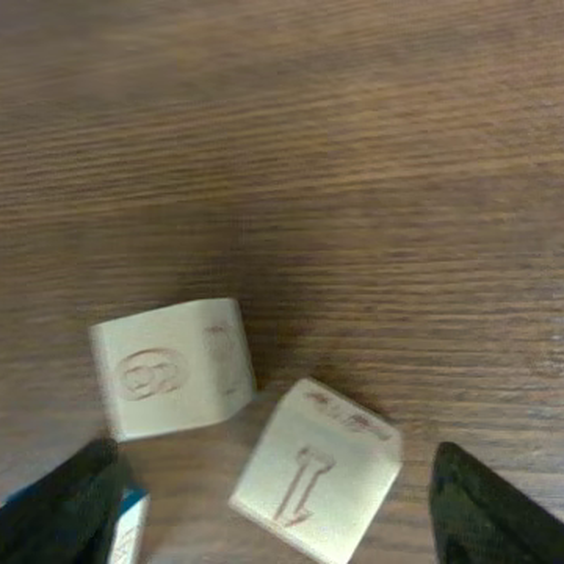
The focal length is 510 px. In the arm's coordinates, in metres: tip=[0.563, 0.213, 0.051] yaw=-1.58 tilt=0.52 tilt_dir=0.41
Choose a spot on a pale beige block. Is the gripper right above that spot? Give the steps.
Pale beige block: at (320, 472)
Going straight down, the gripper lands at: (297, 432)
Error right in the image ≈ 0.006 m
Error up in the image ≈ -0.009 m
Image right, in the arm's axes = (cos(yaw), sin(yaw)) = (cos(-1.58), sin(-1.58)) = (-0.009, -1.000)
Image up, in the arm's axes = (-sin(yaw), cos(yaw)) = (1.000, -0.009)
Move = error right × image right + error up × image up = 0.006 × (-0.009, -1.000) + (-0.009) × (1.000, -0.009) = (-0.009, -0.006) m
New position = tip + move = (0.563, 0.213) + (-0.009, -0.006) = (0.554, 0.207) m
Distance to move = √((-0.009)² + (-0.006)²) = 0.011 m
Lined up (within 0.02 m)? 0.011 < 0.02, so yes
